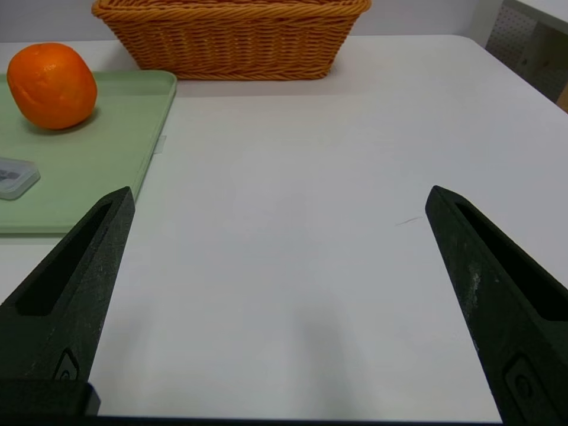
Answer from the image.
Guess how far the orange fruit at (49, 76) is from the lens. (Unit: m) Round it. ~0.33 metres.
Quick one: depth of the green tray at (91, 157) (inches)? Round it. ~13 inches.
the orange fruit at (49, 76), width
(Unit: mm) ~70 millimetres.
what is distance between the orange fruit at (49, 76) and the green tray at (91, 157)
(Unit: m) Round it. ~0.08 metres.
